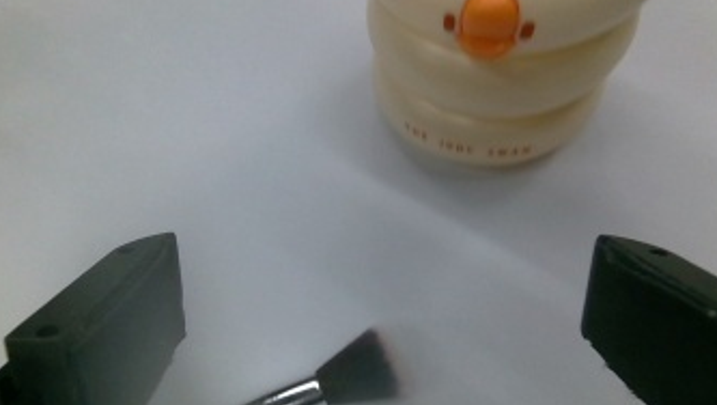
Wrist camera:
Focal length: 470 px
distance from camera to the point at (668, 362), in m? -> 0.076 m
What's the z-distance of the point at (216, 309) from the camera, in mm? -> 194 mm
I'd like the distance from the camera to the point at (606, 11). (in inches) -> 5.7 in
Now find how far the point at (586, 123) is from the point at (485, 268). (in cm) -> 8.8 cm
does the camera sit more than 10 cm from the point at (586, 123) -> yep
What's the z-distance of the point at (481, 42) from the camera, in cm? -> 14.4 cm
